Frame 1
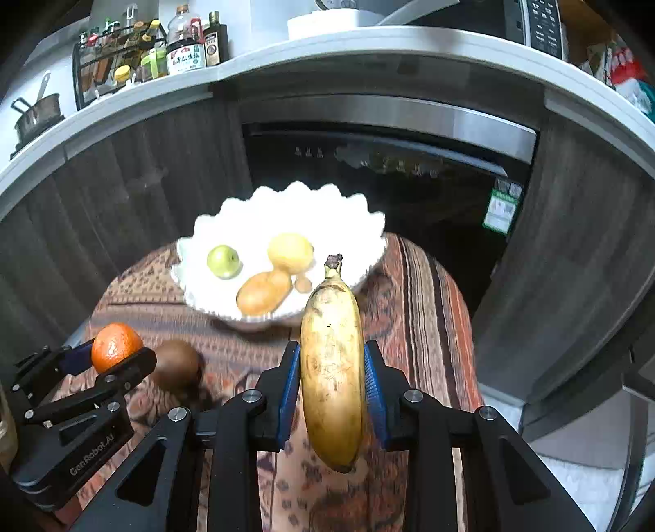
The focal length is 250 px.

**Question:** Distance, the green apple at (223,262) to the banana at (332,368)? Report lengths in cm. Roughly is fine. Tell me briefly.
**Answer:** Approximately 27 cm.

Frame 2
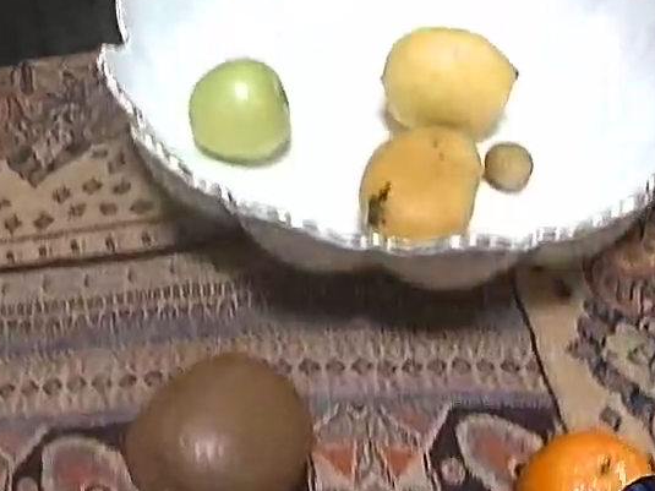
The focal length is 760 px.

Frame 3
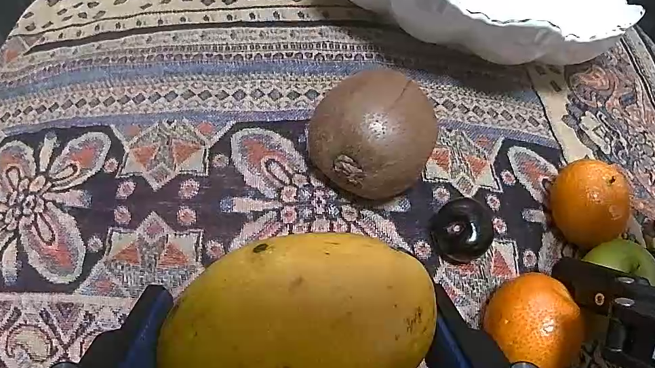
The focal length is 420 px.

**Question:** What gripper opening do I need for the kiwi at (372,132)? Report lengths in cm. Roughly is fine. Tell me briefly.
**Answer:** Just about 5 cm.

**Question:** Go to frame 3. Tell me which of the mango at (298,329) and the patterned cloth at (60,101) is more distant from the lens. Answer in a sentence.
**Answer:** The patterned cloth, it's more distant.

